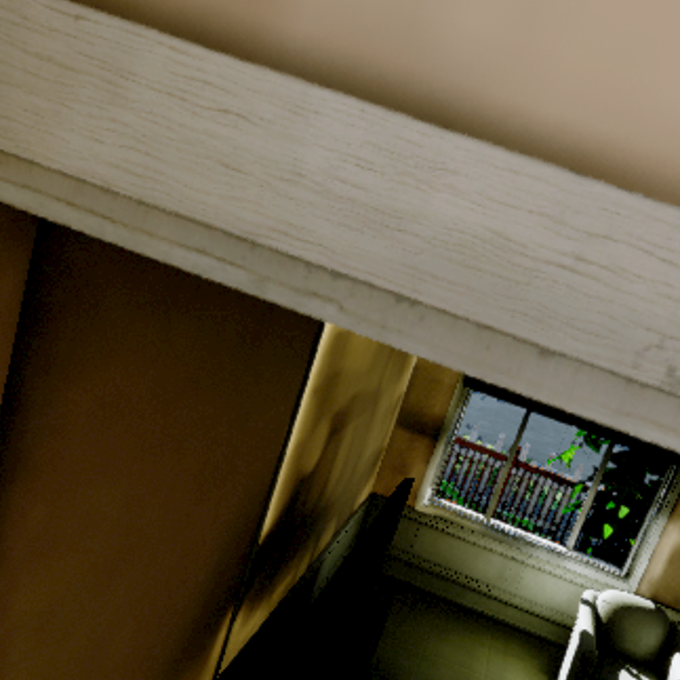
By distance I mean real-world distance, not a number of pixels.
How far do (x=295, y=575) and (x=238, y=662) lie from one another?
76 cm

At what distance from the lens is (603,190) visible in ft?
1.87

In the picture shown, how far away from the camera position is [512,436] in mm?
14711

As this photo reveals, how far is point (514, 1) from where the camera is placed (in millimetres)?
595

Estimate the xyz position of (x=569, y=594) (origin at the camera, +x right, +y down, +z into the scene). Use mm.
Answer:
(1981, 2192, 5378)

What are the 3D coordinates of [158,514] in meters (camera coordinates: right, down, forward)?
(-0.49, 0.50, 1.95)

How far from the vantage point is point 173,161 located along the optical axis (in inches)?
27.0

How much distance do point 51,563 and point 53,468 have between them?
255mm

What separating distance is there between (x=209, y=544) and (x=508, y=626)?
4.08 metres

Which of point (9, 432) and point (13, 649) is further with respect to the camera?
point (13, 649)

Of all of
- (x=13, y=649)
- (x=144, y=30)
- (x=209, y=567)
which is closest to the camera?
(x=144, y=30)

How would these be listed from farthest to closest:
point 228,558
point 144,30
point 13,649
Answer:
point 228,558, point 13,649, point 144,30

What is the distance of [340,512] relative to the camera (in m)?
4.71

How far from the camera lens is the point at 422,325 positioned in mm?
632

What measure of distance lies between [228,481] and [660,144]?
2039 mm

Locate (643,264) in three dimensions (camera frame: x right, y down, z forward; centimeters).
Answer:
(27, -7, 56)

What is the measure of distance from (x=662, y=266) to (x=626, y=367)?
0.30 feet

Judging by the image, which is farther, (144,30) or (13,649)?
(13,649)

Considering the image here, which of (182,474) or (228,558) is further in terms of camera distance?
(228,558)

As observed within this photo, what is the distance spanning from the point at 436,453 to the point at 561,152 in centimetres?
521

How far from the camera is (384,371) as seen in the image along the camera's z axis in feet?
14.5

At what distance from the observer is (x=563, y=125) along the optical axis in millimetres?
590

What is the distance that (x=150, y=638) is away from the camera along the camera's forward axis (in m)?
2.20
